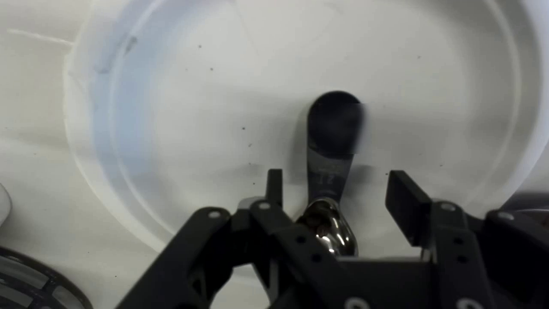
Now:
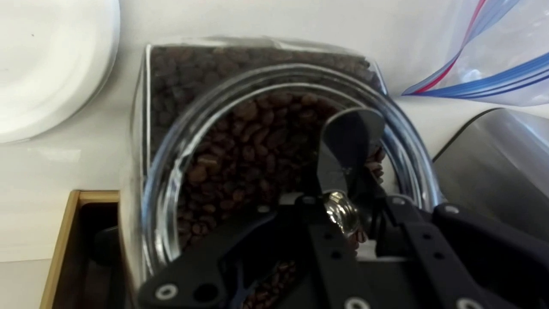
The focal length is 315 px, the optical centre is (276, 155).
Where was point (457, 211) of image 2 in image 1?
on the gripper
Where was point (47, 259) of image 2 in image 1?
out of view
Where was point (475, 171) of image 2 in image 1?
out of view
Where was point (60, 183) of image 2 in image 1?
out of view
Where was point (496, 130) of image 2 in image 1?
out of view
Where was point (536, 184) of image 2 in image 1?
out of view
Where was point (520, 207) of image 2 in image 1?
out of view
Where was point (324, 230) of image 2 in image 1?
on the gripper
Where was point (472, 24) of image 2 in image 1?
out of view
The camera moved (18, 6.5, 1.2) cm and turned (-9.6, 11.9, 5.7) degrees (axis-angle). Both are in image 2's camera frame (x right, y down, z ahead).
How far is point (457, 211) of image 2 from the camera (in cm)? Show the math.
Match in image 1: it moves with the camera, so can't triangulate
Depth by eye ≈ 11.8 cm
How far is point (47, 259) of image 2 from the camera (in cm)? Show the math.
Match in image 1: out of view, so can't triangulate
Depth by eye ≈ 34.5 cm
